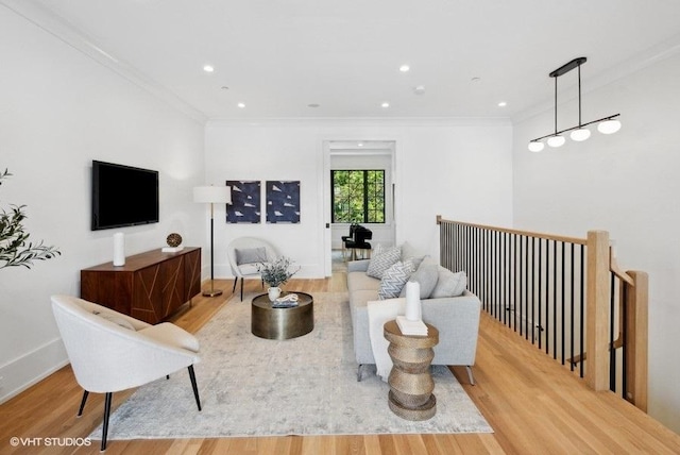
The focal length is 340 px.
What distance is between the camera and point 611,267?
2.44 metres

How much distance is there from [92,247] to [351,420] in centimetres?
286

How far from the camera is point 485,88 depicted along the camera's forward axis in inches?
177

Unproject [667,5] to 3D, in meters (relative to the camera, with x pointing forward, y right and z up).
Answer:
(2.65, 2.55, 1.72)

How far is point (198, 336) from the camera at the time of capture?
347cm

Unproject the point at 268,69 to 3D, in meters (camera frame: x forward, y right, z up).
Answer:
(3.82, -0.80, 1.76)

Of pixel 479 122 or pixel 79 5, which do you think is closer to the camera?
pixel 79 5

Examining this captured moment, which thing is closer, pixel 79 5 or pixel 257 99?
pixel 79 5

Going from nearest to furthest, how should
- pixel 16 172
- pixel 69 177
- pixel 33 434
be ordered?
pixel 33 434 < pixel 16 172 < pixel 69 177

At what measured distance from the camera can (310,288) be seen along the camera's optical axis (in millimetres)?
5477

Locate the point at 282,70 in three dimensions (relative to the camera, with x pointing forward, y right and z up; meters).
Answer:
(3.85, -0.65, 1.76)

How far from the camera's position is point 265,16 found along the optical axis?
2789 millimetres

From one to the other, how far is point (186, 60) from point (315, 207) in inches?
123

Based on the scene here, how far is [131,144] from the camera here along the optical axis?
3855mm

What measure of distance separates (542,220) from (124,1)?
18.7 feet

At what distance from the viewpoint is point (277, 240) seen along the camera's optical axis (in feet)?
20.1

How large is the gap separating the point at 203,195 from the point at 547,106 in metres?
5.23

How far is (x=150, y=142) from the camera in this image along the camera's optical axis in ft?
14.0

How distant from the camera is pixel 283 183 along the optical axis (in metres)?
6.07

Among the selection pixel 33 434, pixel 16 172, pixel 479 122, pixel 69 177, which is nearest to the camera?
pixel 33 434

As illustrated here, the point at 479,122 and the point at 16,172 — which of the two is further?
the point at 479,122

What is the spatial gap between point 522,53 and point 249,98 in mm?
3403

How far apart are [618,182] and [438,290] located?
2.91 meters
